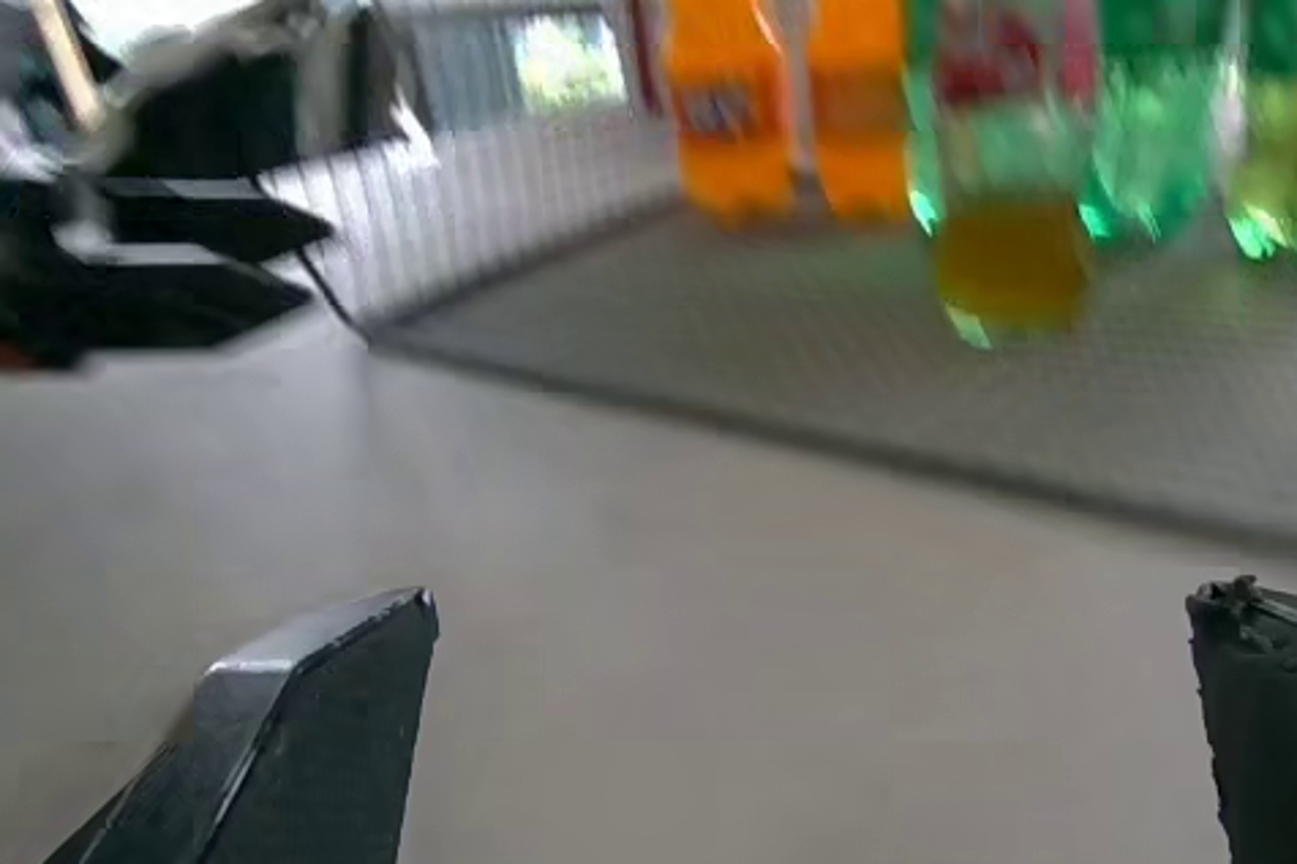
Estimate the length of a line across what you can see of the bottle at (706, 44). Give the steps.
Physical size ~ 5.4 cm
Endpoints: (664, 48), (775, 38)
Size in pixels = sqrt((775 - 664)**2 + (48 - 38)**2) = 111 px
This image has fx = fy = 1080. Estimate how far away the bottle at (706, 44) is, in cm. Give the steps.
Distance = focal length * physical size / size in pixels = 1080 * 5.4 / 111 = 52.5 cm
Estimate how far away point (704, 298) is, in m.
0.457
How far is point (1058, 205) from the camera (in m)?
0.373
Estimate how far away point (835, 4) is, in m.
0.482
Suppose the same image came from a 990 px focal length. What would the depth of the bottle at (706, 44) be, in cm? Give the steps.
Distance = focal length * physical size / size in pixels = 990 * 5.4 / 111 = 48.2 cm
